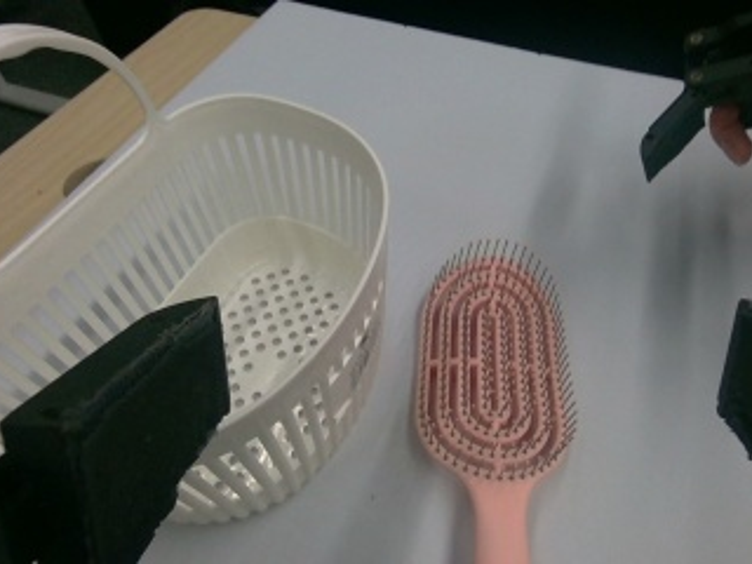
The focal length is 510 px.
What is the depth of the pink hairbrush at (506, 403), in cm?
25.0
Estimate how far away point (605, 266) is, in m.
0.309
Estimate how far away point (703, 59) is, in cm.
24.6
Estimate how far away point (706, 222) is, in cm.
33.5
